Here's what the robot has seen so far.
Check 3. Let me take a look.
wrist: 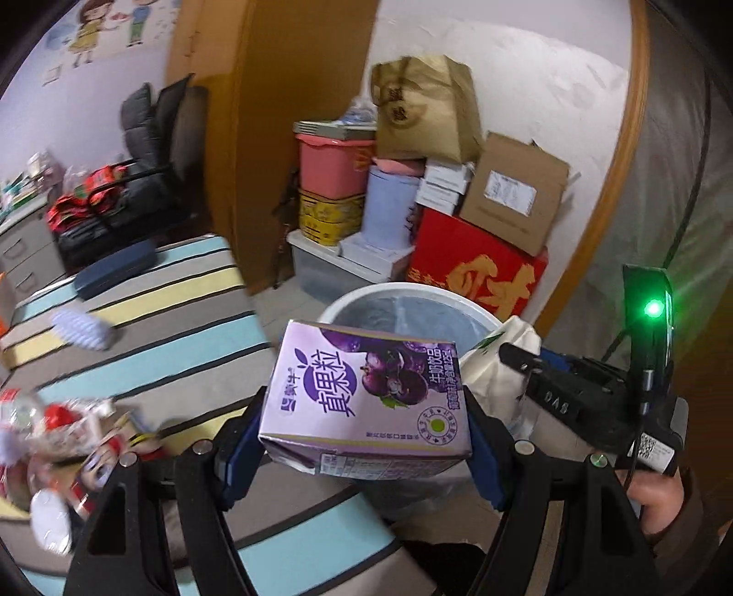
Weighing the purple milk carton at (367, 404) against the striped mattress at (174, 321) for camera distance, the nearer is the purple milk carton.
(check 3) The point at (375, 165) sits 83.1 centimeters from the camera.
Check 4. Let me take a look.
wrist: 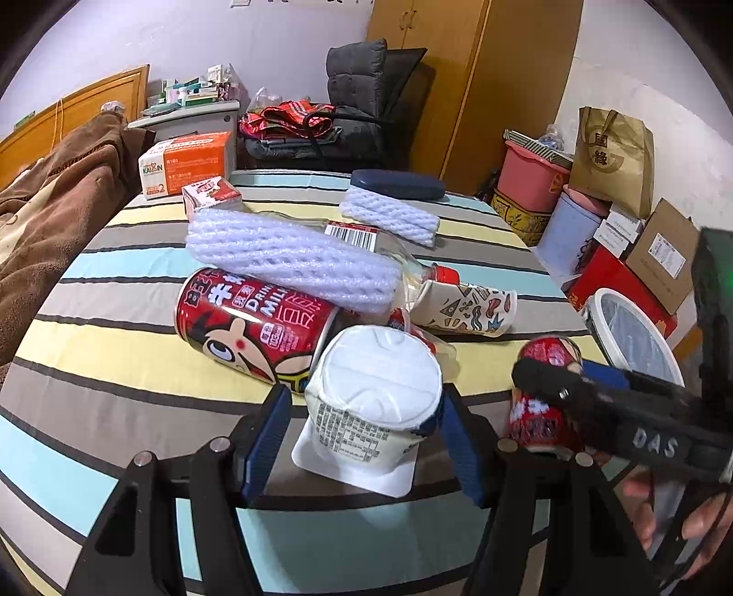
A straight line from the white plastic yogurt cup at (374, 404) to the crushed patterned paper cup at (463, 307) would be 10.9 centimeters long.
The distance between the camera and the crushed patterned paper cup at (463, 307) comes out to 16.8 centimeters.
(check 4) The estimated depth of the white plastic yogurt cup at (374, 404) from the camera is 8.2 centimeters.
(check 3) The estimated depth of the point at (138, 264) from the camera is 29.4 centimeters.
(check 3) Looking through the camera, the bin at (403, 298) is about 34.9 centimeters away.
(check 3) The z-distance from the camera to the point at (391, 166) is 75.4 centimeters.
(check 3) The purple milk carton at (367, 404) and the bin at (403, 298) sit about 27.3 centimeters from each other.
